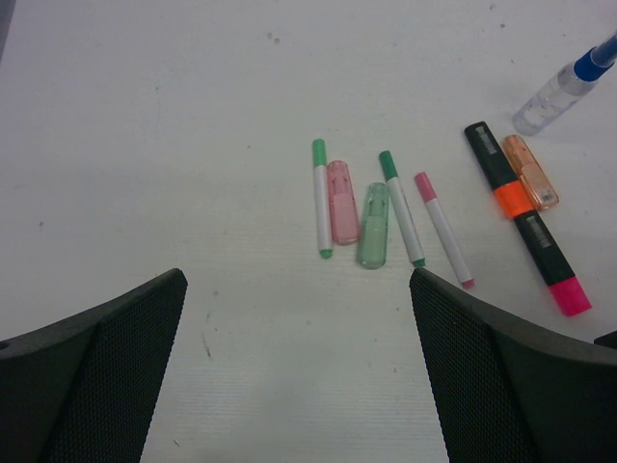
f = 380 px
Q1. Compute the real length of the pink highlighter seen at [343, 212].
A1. 8.7 cm.

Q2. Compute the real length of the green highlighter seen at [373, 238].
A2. 8.7 cm.

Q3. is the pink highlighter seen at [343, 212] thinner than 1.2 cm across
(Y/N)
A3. N.

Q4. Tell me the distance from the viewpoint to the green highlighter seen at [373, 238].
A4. 36.2 cm.

